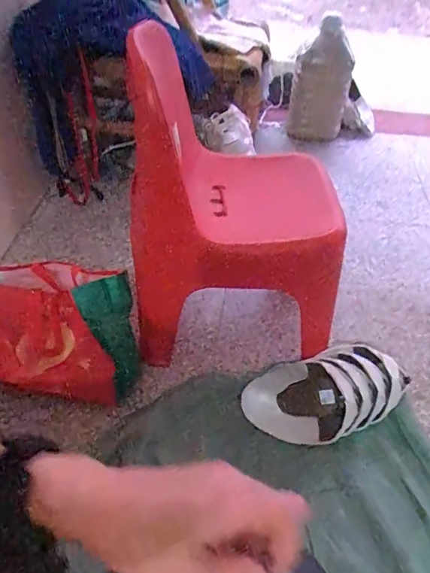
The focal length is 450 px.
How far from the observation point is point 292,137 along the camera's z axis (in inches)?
75.32

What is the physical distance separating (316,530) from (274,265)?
44.0 cm

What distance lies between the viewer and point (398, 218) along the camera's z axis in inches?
56.92

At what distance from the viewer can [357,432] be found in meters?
0.838

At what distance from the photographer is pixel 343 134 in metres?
1.918

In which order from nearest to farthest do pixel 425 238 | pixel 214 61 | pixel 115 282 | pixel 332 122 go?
pixel 115 282 < pixel 425 238 < pixel 214 61 < pixel 332 122

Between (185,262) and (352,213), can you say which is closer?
(185,262)

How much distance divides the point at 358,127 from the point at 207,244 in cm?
141.6

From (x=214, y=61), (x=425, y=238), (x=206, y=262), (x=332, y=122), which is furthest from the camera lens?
(x=332, y=122)

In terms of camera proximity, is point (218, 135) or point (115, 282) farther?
point (218, 135)

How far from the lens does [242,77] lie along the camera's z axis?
5.281 feet

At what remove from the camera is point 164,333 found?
917 millimetres

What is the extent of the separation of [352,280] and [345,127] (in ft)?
3.234

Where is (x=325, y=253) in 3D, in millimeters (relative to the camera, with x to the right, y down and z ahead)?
(202, -61, 825)

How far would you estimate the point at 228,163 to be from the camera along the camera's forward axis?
2.978ft

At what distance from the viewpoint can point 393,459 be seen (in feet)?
2.702

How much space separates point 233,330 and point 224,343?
5.7cm

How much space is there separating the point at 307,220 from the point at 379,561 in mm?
646

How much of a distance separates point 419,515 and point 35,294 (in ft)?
2.759

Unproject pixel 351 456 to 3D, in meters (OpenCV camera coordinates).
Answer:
(0.246, 0.306, 0.817)

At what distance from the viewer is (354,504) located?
774 mm

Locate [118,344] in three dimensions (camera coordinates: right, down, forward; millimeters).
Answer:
(-195, 116, 914)

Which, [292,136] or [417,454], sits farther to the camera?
[292,136]
